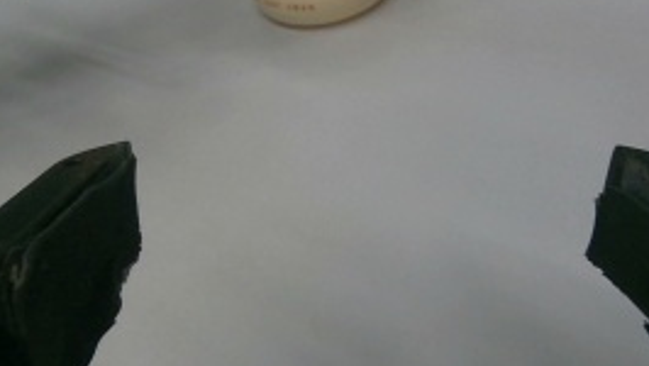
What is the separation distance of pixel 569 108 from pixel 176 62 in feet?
0.782

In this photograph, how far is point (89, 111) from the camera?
32.9 centimetres

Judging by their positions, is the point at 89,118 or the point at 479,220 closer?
the point at 479,220

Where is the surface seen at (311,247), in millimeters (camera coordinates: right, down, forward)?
(-6, 27, 228)

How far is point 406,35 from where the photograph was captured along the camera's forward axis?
1.015 ft

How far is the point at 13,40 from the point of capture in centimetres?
42.2

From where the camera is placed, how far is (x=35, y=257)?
0.062 metres

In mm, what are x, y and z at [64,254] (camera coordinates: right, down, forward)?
(-34, 9, 68)

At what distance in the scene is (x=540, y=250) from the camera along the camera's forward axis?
0.671ft

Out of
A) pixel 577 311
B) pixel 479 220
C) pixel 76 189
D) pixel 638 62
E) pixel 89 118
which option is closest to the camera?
pixel 76 189

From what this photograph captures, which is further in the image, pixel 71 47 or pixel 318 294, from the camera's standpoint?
pixel 71 47

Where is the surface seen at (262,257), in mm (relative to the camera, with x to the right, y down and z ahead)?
(-27, 32, 230)

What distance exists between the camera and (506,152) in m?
0.238

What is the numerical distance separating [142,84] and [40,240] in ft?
0.967

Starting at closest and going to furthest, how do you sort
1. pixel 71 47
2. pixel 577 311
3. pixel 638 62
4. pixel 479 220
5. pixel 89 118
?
pixel 577 311 → pixel 479 220 → pixel 638 62 → pixel 89 118 → pixel 71 47

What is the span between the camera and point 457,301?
7.84 inches

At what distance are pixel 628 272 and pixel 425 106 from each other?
0.624 ft

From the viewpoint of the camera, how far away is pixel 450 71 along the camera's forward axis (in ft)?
0.918

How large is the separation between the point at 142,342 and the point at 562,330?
0.514 feet

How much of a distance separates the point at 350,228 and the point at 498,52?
0.132 metres

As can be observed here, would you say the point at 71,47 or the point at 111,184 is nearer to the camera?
the point at 111,184

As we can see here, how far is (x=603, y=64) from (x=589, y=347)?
147mm

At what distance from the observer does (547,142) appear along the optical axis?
23.6 centimetres
